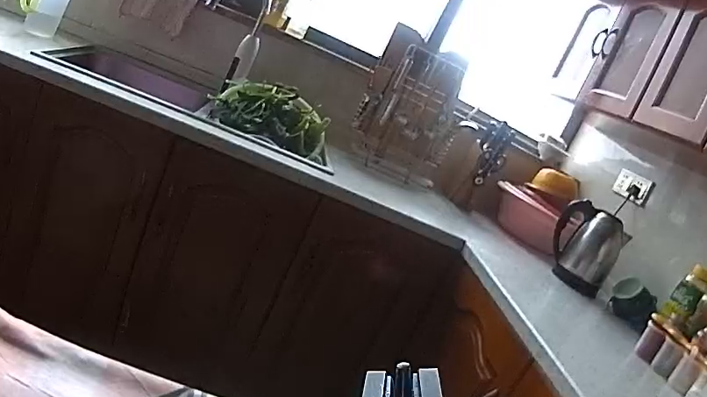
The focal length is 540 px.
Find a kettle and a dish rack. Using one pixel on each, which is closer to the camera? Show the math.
Kettle: pixel (589, 255), depth ≈ 141.6 cm
Dish rack: pixel (409, 116), depth ≈ 155.9 cm
Depths: 141.6 < 155.9
Closer to the camera: kettle
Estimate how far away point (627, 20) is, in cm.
144.6
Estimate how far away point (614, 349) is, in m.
1.06
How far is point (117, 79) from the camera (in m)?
1.33
